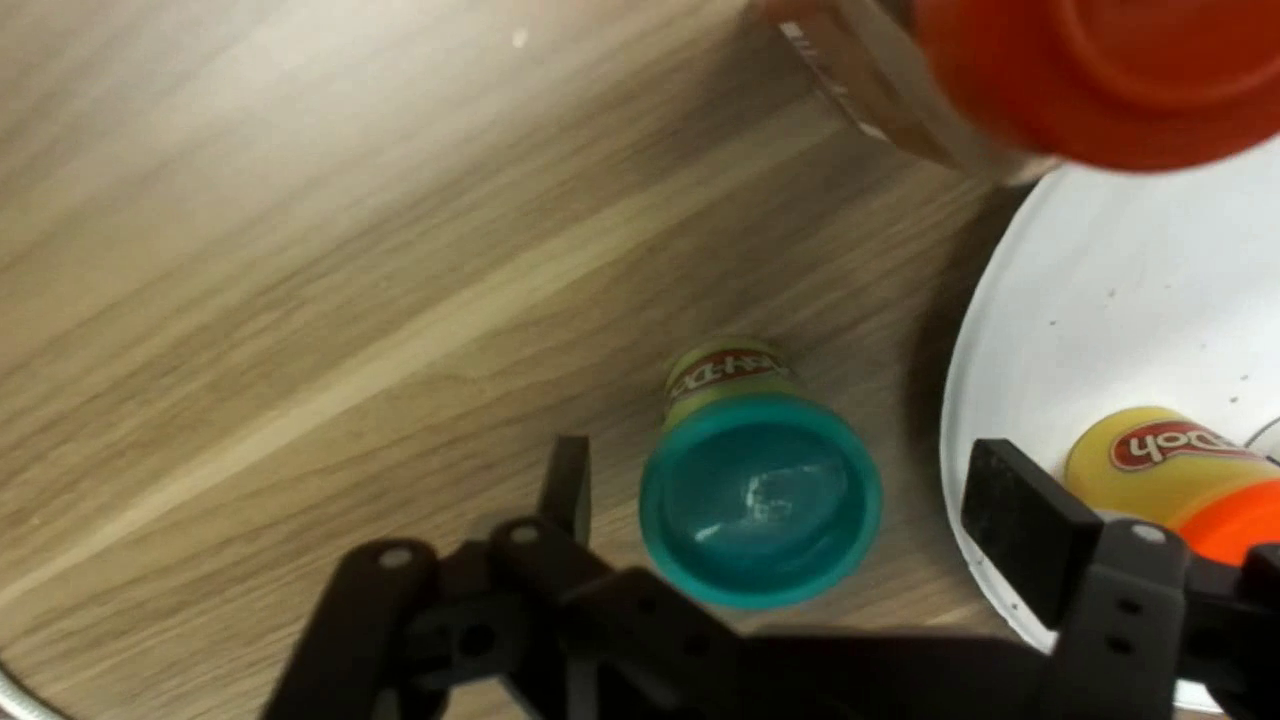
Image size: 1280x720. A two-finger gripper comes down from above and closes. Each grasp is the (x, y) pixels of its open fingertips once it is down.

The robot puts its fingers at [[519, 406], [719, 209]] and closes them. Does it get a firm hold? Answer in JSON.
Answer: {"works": false, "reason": "misses"}

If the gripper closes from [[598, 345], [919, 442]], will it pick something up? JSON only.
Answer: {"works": true}

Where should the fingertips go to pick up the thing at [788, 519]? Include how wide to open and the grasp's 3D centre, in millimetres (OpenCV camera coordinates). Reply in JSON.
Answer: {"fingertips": [[599, 473], [892, 398]], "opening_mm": 74, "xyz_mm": [24, 18, 179]}

